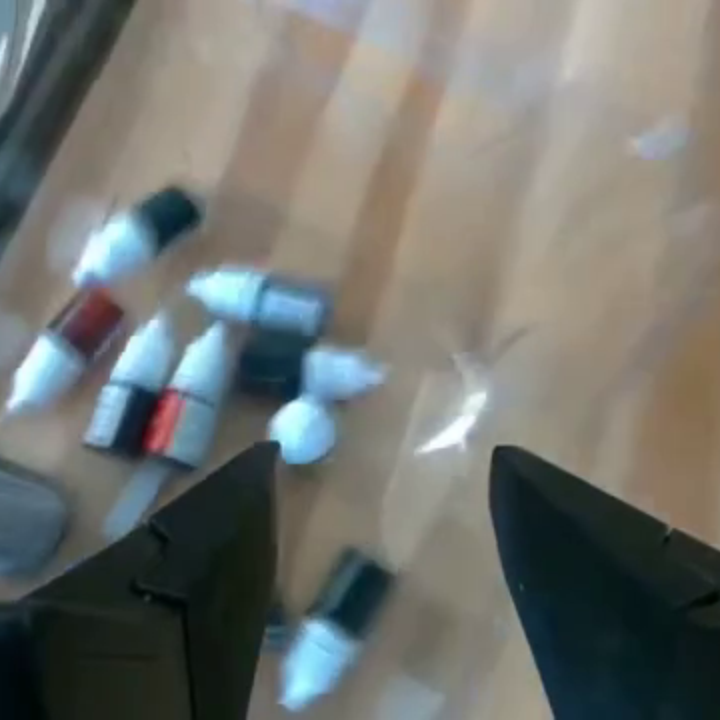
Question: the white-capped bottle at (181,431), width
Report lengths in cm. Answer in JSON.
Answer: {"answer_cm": 1.7}

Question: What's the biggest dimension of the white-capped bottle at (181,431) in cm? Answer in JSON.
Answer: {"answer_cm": 4.7}

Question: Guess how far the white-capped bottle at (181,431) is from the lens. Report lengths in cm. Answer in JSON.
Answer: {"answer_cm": 19.8}

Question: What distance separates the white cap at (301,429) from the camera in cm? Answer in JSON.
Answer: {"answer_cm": 20.0}

